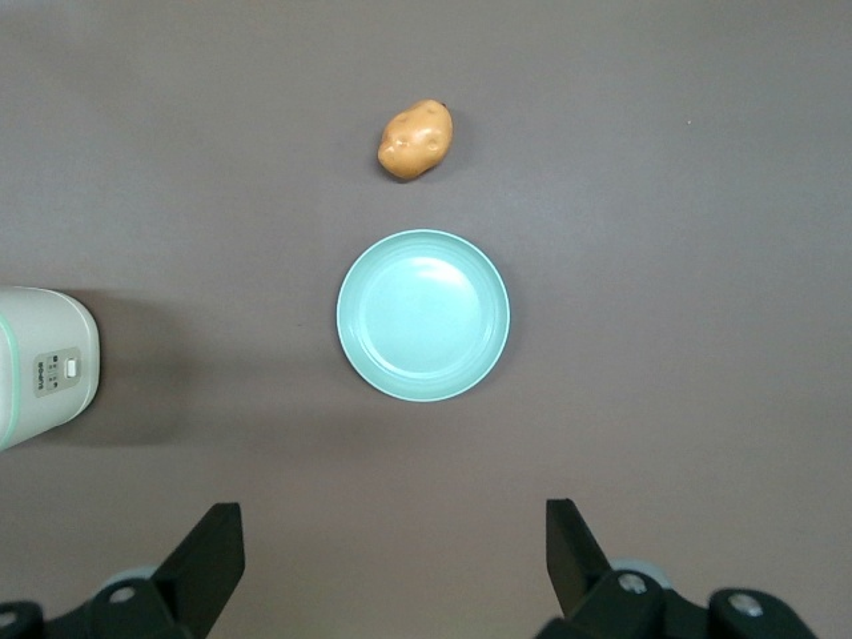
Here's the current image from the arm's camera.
Which of the mint-green plate at x=422, y=314 or the potato would be the wrong answer to 'which is smaller in real life?'
the mint-green plate
Would the mint-green plate at x=422, y=314 take up more room on the table than the potato?
yes
